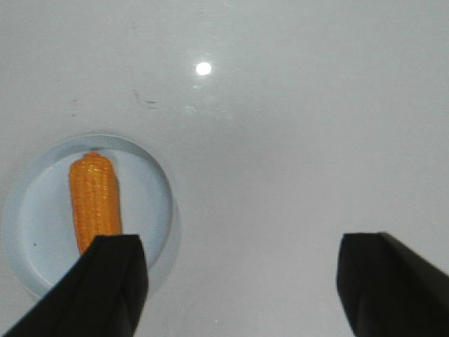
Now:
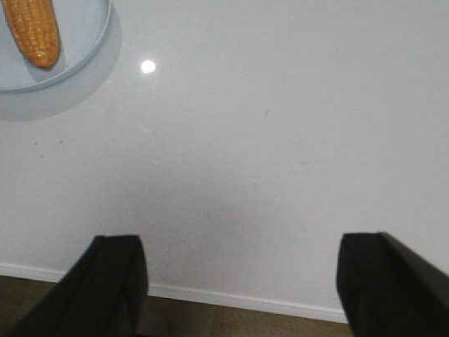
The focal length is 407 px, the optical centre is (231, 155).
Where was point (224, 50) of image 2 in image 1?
[279, 273]
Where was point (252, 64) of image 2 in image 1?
[305, 293]
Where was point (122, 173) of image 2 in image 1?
out of view
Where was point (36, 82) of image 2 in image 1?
hidden
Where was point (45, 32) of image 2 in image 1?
hidden
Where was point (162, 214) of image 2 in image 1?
out of view
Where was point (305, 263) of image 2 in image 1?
out of view
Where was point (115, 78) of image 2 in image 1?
[171, 291]
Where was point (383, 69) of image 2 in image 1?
hidden
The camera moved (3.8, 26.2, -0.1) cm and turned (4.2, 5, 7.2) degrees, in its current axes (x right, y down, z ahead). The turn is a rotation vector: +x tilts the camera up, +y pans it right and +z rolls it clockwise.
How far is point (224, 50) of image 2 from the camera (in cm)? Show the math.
Match in image 1: (279, 273)
Lens distortion: small
Corrected for the turn = (279, 273) rotated by (-4.2, -5, -7.2) degrees = (261, 300)
Disparity in y = 300 - 50 = 250 px
Pixels from centre = 300 - 155 = 145 px
Depth = (focal length * move down - pixels from centre * move ahead) / disparity = (407 * 26.2 - 145 * (-0.1)) / 250 = (10663.4 - (-14.5)) / 250 = 10677.9 / 250 = 42.7 cm
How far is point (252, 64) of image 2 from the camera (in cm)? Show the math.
Match in image 1: (305, 293)
Lens distortion: small
Corrected for the turn = (305, 293) rotated by (-4.2, -5, -7.2) degrees = (289, 316)
Disparity in y = 316 - 64 = 252 px
Pixels from centre = 316 - 155 = 161 px
Depth = (focal length * move down - pixels from centre * move ahead) / disparity = (407 * 26.2 - 161 * (-0.1)) / 252 = (10663.4 - (-16.1)) / 252 = 10679.5 / 252 = 42.4 cm
